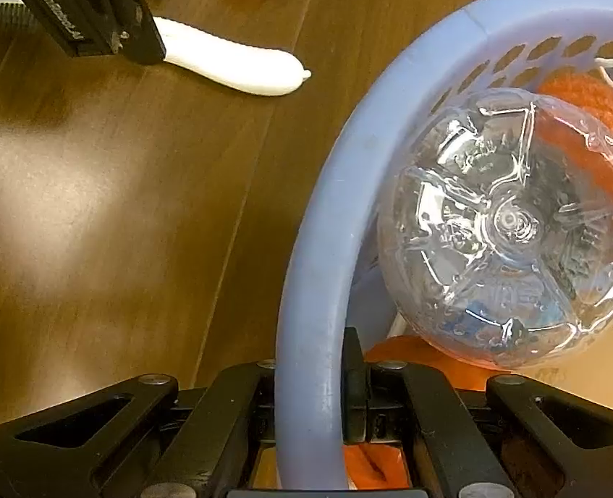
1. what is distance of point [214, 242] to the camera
0.283 m
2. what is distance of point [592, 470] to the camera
0.065 m
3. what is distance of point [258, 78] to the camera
0.290 m
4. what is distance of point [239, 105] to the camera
0.296 m
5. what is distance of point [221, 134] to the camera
0.290 m
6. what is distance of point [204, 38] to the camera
0.276 m
